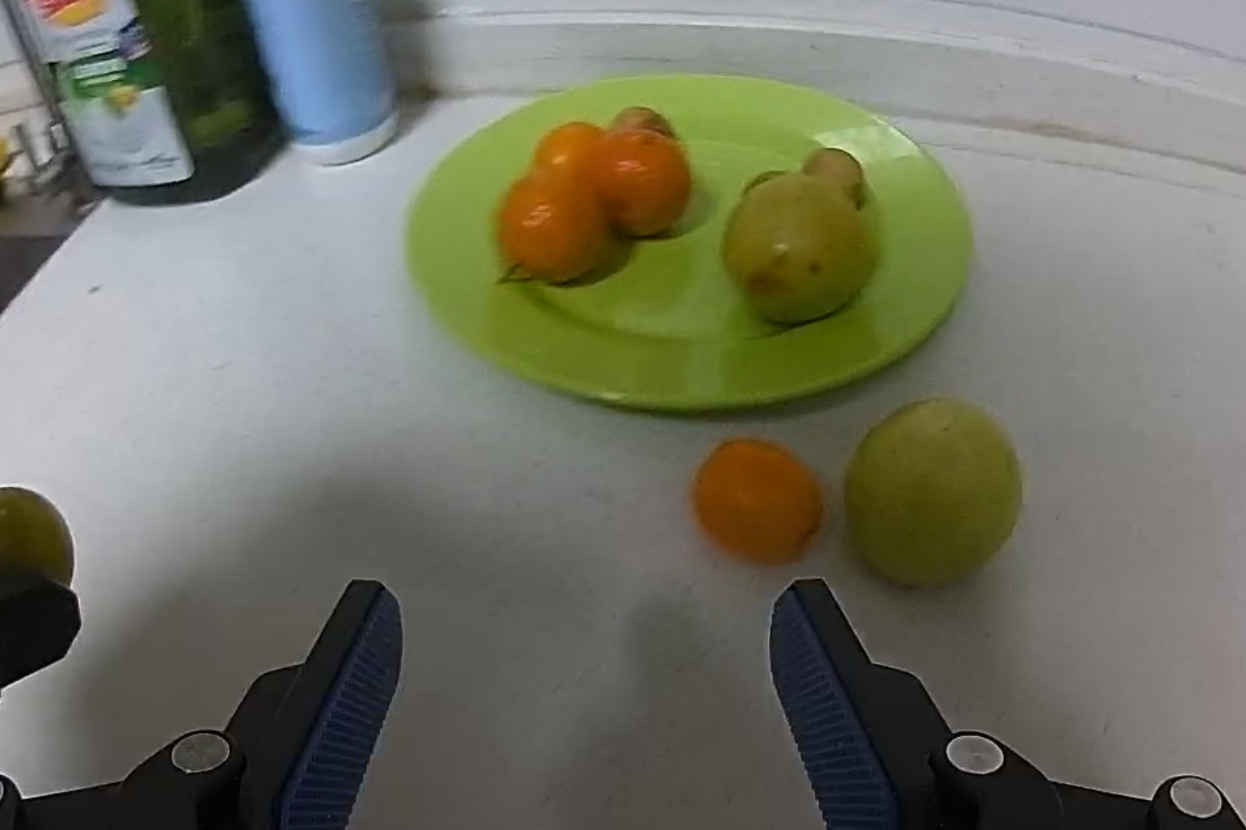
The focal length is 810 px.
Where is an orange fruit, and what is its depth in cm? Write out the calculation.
Position in the image: (752, 496)
Opposite edges: (700, 465), (813, 535)
Size in pixels = √((813 − 700)² + (535 − 465)²) = 133 px
Actual size ≈ 3.6 cm
Distance = focal length × actual size / size in pixels = 810 × 3.6 / 133 = 21.9 cm
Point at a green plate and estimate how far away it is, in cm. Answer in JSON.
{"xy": [657, 331], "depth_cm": 27.8}
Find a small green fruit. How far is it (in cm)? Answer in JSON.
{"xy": [934, 485], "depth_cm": 18.7}
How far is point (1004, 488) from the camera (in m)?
0.184
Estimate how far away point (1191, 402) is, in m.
0.240
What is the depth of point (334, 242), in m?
0.348
